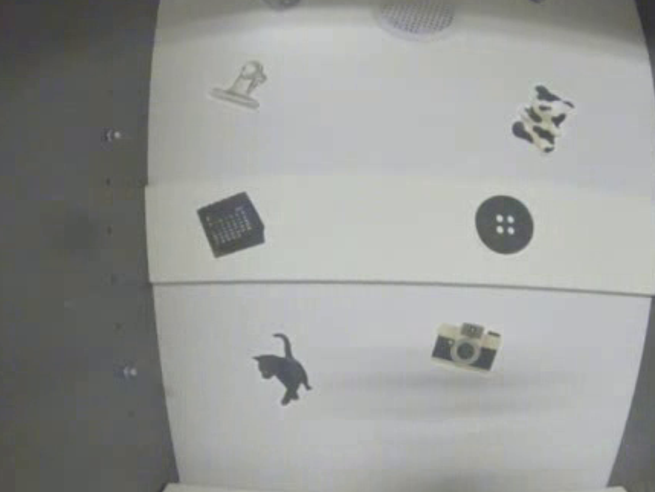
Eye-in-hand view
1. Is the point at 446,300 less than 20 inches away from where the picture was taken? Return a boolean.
True
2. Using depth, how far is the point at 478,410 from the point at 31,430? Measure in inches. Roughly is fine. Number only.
11
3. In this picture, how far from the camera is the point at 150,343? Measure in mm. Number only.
310
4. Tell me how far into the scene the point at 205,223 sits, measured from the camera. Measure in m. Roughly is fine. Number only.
0.32
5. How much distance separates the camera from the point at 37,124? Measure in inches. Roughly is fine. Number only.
8
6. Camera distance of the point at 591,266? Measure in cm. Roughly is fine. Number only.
30
